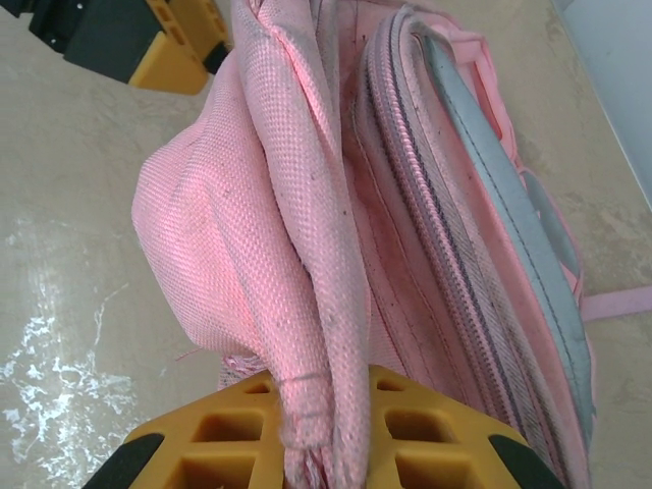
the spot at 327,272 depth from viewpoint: 62 millimetres
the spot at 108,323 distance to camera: 340 millimetres
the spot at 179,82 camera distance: 229 millimetres
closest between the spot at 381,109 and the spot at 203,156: the spot at 203,156
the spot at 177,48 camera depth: 212 millimetres
